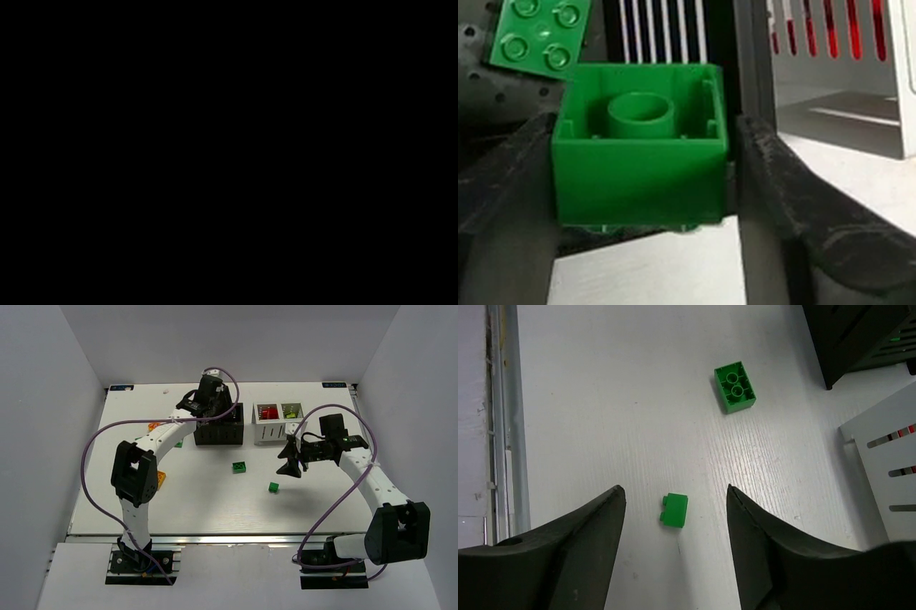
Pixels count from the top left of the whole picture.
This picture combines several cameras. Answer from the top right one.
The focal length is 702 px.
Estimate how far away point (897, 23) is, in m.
0.21
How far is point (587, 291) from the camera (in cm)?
31.2
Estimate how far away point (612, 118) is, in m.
0.15
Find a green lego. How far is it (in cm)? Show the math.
Location: (642, 148)
Endpoints: (551, 147), (729, 147)
Size in pixels = 729 - 551 = 178 px
Actual size ≈ 3.5 cm
Distance from the camera = focal length * actual size / size in pixels = 702 * 3.5 / 178 = 13.8 cm
